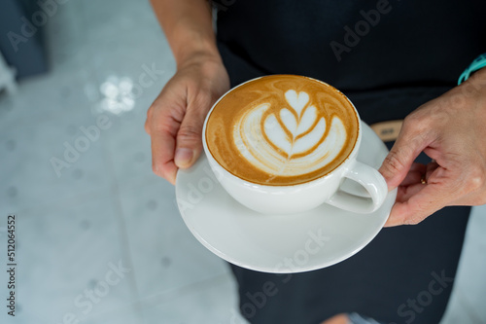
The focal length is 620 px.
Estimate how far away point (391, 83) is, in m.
0.539
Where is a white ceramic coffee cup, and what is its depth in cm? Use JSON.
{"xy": [307, 189], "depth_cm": 41.1}
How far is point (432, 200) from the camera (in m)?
0.460
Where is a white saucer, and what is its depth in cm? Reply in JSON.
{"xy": [277, 231], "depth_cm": 44.3}
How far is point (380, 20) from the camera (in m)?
0.507
